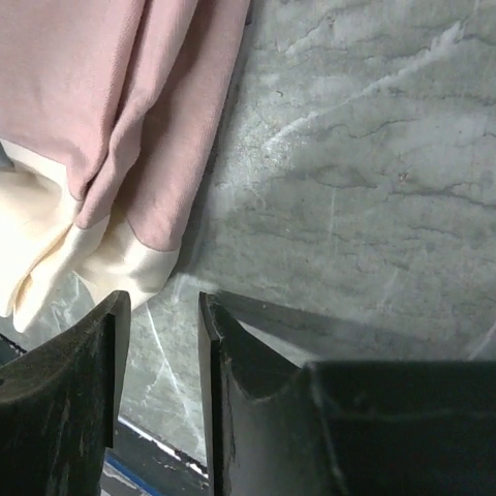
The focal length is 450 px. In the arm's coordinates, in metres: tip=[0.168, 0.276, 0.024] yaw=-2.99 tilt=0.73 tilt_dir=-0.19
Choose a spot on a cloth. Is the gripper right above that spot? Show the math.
Cloth: pixel (104, 72)
Going straight down, the gripper lands at: (189, 282)
Gap right in the picture ≈ -0.014 m
Gap up in the picture ≈ 0.073 m
Picture right, in the arm's axes = (cos(yaw), sin(yaw)) = (cos(-2.99), sin(-2.99)) = (-0.989, -0.151)
Picture up, in the arm's axes = (-sin(yaw), cos(yaw)) = (0.151, -0.989)
Move = gap right × picture right + gap up × picture up = -0.014 × (-0.989, -0.151) + 0.073 × (0.151, -0.989) = (0.025, -0.070) m
New position = tip + move = (0.168, 0.276) + (0.025, -0.070) = (0.193, 0.206) m
Length of the move = √(0.025² + (-0.070)²) = 0.074 m
Lined up (within 0.02 m)? 0.074 ≥ 0.02, so no
